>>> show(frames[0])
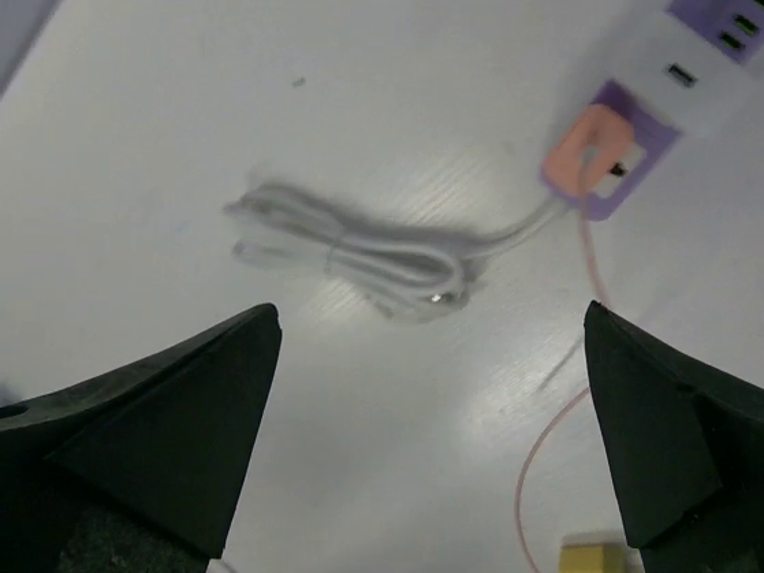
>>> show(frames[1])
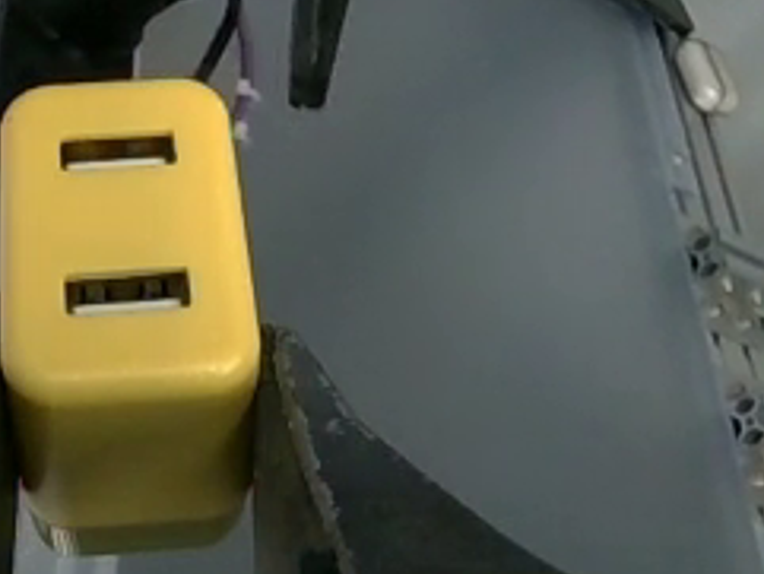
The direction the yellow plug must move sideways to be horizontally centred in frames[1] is right.
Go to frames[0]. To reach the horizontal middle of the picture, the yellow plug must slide left.
